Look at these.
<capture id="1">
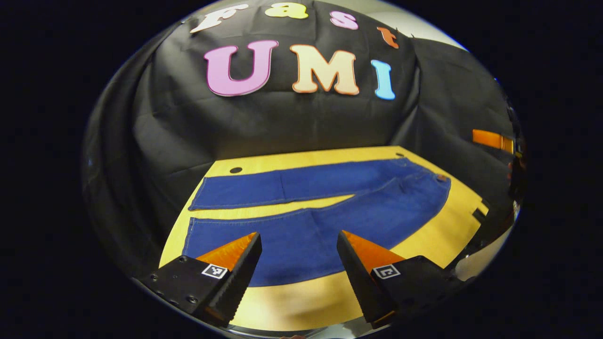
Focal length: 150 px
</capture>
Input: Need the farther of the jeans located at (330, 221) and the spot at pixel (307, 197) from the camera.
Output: My answer is the spot at pixel (307, 197).
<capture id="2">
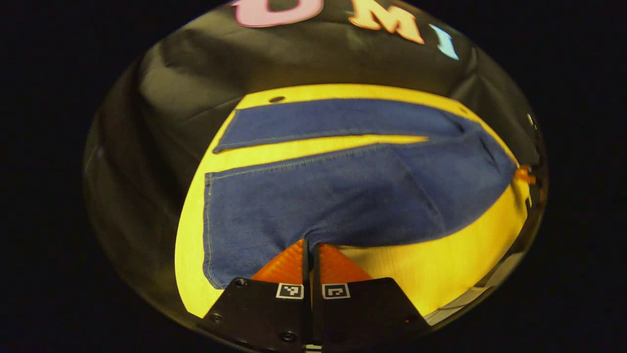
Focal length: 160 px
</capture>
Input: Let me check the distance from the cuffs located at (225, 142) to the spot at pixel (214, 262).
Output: Best guess: 23.4 cm.
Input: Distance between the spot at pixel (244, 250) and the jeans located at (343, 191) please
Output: It's about 13.4 cm.
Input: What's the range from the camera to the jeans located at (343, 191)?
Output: Roughly 18.2 cm from the viewpoint.
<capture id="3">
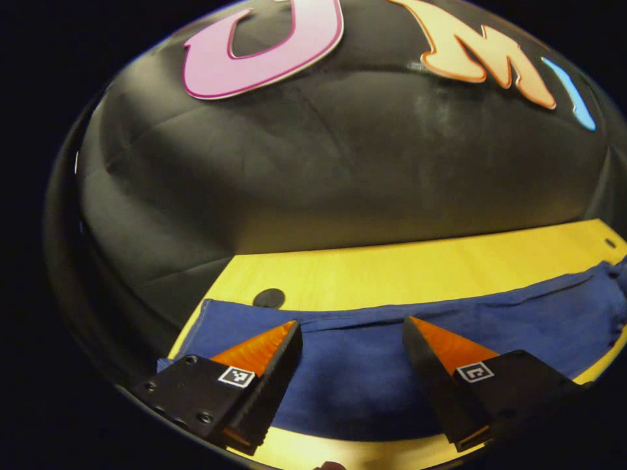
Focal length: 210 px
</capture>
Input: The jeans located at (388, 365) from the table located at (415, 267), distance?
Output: Roughly 18.1 cm.
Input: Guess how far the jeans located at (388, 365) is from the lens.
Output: That's 16.3 cm.
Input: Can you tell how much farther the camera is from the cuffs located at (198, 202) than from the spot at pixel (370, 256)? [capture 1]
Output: About 25.1 cm further away.
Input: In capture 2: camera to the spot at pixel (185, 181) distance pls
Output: Approximately 51.5 cm.
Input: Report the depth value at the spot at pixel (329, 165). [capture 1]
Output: Roughly 54.8 cm.
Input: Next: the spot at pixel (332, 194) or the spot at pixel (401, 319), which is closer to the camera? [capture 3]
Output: The spot at pixel (401, 319), I think.
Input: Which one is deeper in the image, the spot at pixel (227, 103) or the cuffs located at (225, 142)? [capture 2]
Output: Looks like the spot at pixel (227, 103).
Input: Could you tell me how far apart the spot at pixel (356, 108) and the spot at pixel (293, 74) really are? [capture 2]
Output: Just about 28.6 cm.
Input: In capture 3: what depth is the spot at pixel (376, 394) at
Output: The spot at pixel (376, 394) sits about 13.7 cm away.
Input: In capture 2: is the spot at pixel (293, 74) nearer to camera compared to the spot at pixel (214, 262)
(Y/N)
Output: N
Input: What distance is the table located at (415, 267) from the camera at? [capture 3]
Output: Somewhere near 29.1 cm.
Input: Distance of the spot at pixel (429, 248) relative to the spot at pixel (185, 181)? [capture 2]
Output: It comes to 79.8 cm.
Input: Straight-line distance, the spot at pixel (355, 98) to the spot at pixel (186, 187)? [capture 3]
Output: That's roughly 33.2 cm.
